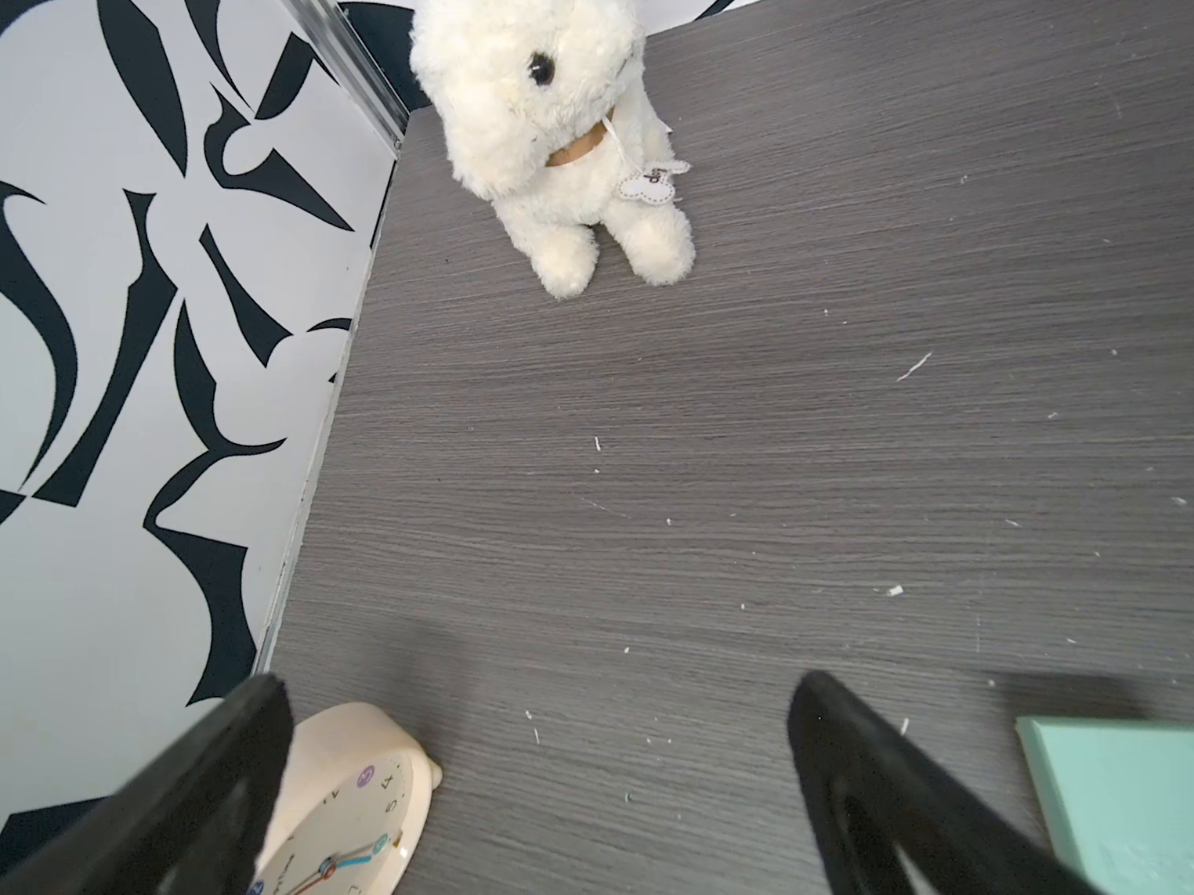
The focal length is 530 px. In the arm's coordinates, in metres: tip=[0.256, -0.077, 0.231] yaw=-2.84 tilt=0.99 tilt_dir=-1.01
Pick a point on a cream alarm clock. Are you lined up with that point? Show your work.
Cream alarm clock: pixel (350, 800)
Where the gripper would land if lowered straight down: (682, 698)
Offset right in the image ≈ -0.154 m
Offset up in the image ≈ -0.041 m
Image right, in the arm's axes = (cos(yaw), sin(yaw)) = (cos(-2.84), sin(-2.84)) = (-0.955, -0.297)
Image up, in the arm's axes = (-sin(yaw), cos(yaw)) = (0.297, -0.955)
Move = offset right × image right + offset up × image up = -0.154 × (-0.955, -0.297) + (-0.041) × (0.297, -0.955) = (0.135, 0.085) m
Target = tip + move = (0.256, -0.077) + (0.135, 0.085) = (0.391, 0.008) m
Length of the move = √(0.135² + 0.085²) = 0.160 m
Lined up (within 0.02 m)? 0.160 ≥ 0.02, so no
